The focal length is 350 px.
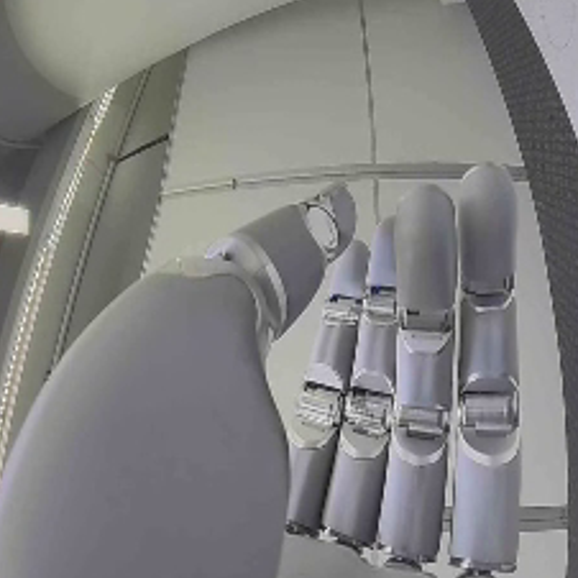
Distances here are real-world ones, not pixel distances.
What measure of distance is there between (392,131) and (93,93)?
53.79 inches

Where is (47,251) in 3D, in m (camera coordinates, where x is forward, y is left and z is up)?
(1.420, 1.149, 0.168)

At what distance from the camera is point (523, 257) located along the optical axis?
861 mm

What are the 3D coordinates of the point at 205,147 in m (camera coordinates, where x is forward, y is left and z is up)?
(1.319, 0.320, 0.454)

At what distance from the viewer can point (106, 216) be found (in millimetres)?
1758

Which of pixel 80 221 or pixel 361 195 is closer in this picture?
pixel 361 195

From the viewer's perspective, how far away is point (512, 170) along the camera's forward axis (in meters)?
0.935

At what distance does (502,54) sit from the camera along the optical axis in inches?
14.10

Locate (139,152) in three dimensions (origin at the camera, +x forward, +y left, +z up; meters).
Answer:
(1.861, 0.852, 0.654)

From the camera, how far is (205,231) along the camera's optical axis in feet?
3.857

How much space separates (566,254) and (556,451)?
674 millimetres

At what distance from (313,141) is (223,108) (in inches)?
17.53

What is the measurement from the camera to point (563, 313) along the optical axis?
293 millimetres

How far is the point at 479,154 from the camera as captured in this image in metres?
0.976

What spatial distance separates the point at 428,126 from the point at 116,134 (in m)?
1.835

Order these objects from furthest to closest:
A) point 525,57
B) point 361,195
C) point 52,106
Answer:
point 52,106, point 361,195, point 525,57

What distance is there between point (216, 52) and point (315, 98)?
2.097 ft

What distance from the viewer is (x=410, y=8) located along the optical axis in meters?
1.269

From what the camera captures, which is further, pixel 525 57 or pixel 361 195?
pixel 361 195

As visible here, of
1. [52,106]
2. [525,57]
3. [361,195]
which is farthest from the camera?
[52,106]

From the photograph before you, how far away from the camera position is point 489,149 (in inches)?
38.50

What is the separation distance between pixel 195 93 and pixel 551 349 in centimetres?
154.1

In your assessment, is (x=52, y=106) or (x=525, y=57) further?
(x=52, y=106)
